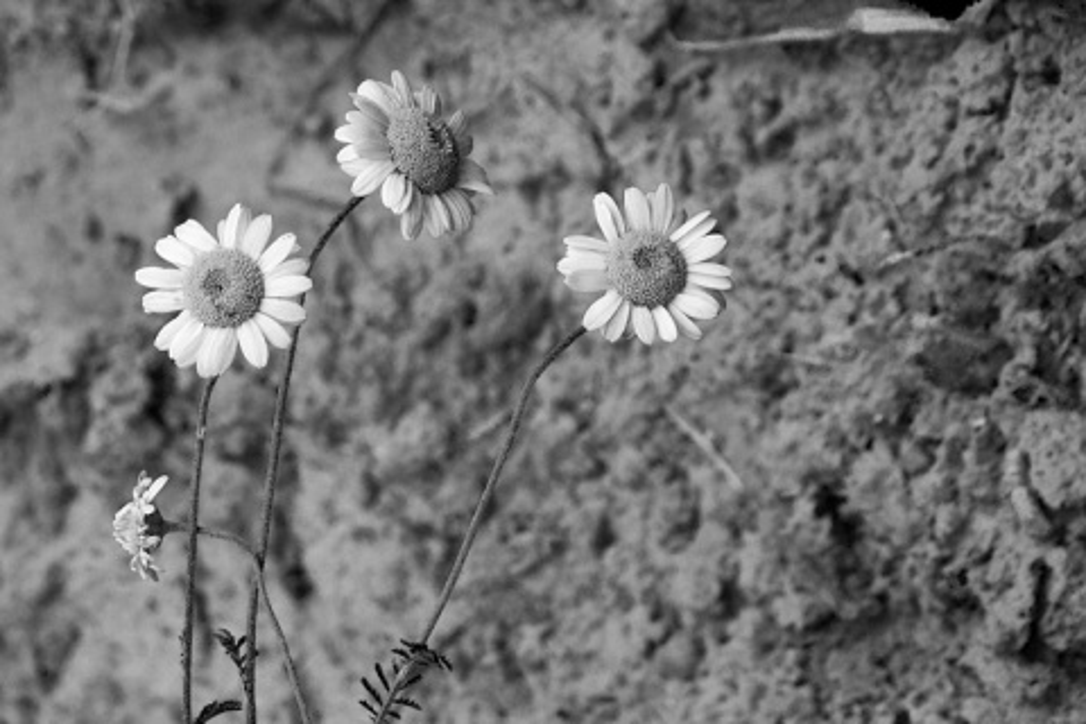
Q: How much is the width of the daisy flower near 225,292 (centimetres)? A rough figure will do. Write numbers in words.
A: Three centimetres.
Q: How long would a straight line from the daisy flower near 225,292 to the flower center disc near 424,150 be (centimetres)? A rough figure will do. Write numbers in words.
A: Four centimetres.
